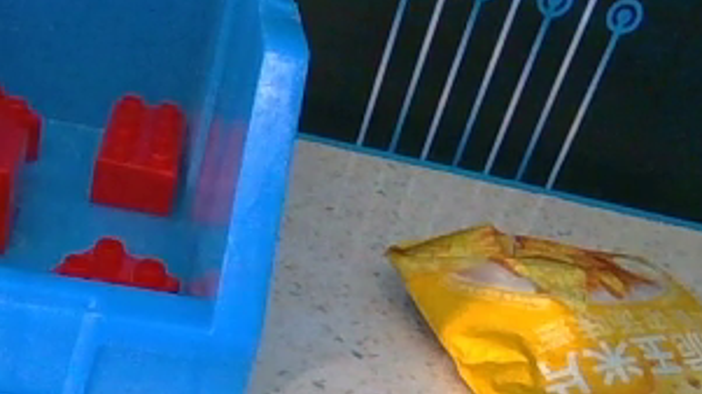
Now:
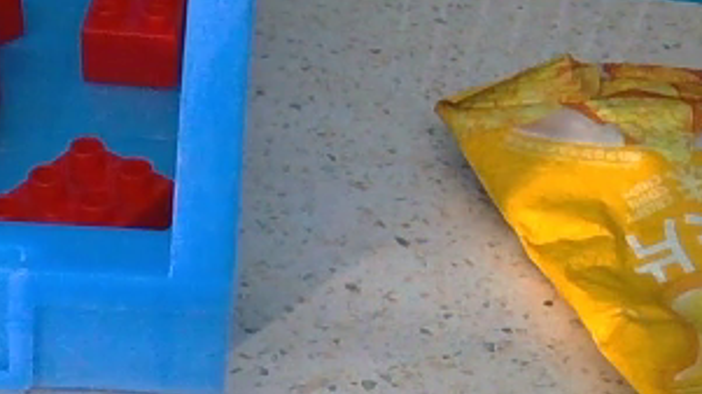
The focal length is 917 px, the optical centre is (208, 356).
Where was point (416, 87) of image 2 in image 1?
[364, 240]
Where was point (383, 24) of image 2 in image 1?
[335, 190]
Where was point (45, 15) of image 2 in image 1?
[56, 146]
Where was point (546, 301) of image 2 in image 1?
out of view
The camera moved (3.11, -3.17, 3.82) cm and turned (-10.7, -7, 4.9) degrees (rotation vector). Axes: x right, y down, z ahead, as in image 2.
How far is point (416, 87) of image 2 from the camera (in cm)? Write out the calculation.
Same point in image 1: (364, 240)
Lens distortion: small
Corrected for the turn = (364, 240) rotated by (10.7, 7, -4.9) degrees = (473, 34)
Shift in x = 473 - 416 = 57 px
Pixels from centre = 473 - 208 = 265 px
Depth = (focal length * move right - pixels from centre * move ahead) / shift = (917 * 3.11 - 265 * 3.82) / 57 = (2851.87 - 1012.3) / 57 = 1839.57 / 57 = 32.3 cm
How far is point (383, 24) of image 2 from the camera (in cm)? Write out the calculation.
Same point in image 1: (335, 190)
Lens distortion: small
Corrected for the turn = (335, 190) rotated by (10.7, 7, -4.9) degrees = (439, -18)
Shift in x = 439 - 383 = 56 px
Pixels from centre = 439 - 208 = 231 px
Depth = (focal length * move right - pixels from centre * move ahead) / shift = (917 * 3.11 - 231 * 3.82) / 56 = (2851.87 - 882.42) / 56 = 1969.45 / 56 = 35.2 cm
